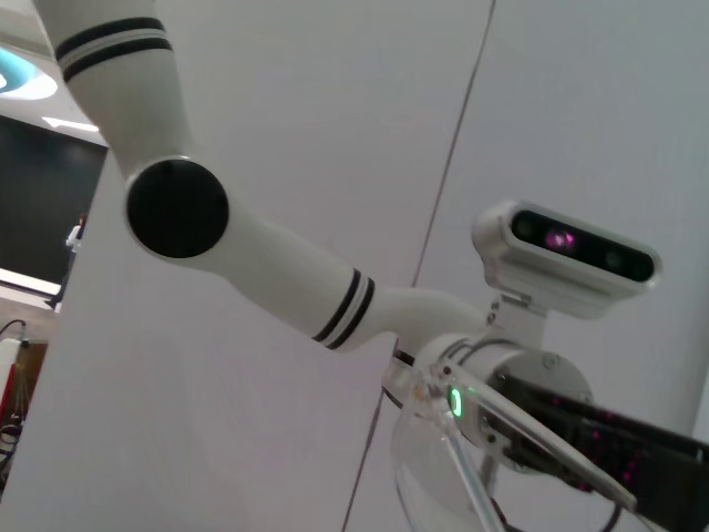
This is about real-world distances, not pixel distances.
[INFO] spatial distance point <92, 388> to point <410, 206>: 39.0cm.
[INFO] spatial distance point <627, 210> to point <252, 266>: 50.8cm.
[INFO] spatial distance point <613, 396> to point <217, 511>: 45.6cm.
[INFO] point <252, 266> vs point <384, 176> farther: Point <384, 176>.
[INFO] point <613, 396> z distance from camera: 76.9cm.
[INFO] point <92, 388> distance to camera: 70.9cm.
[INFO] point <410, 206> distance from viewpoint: 74.2cm.
